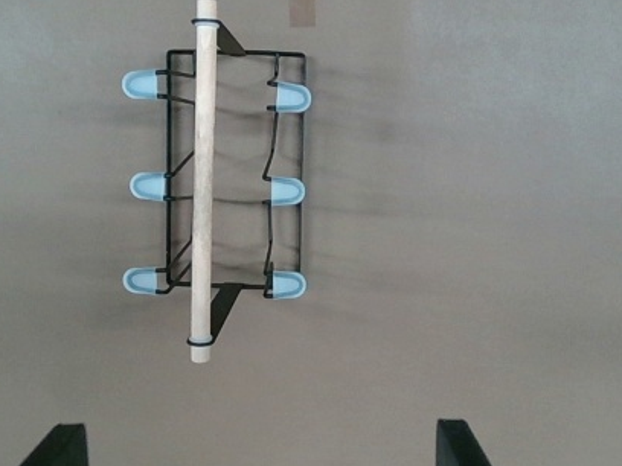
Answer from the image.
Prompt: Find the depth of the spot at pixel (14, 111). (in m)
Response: 0.56m

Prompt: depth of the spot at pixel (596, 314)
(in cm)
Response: 59cm

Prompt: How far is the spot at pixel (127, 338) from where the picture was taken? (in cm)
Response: 60cm

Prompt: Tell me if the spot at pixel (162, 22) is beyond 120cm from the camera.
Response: nope

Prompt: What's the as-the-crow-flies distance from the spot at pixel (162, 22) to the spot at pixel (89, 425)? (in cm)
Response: 42cm

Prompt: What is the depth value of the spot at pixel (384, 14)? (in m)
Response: 0.54m

